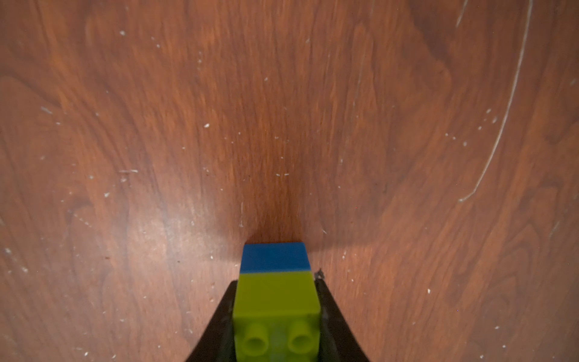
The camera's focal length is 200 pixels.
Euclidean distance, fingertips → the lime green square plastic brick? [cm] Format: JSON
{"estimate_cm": 2.7}

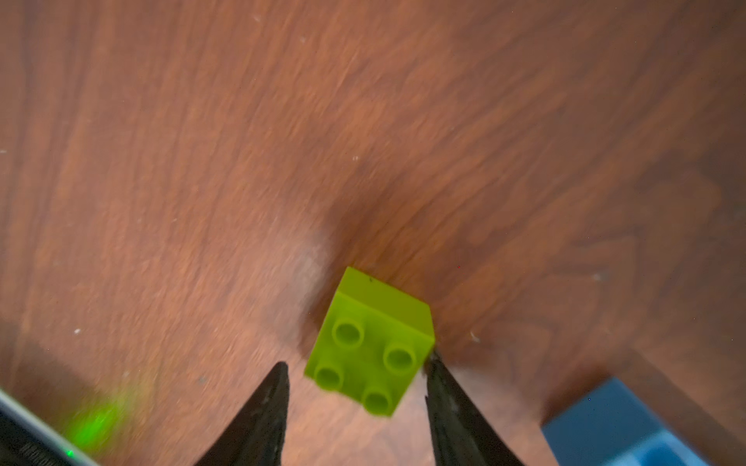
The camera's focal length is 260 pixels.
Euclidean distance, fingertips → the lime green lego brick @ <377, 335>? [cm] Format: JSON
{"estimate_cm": 3.0}

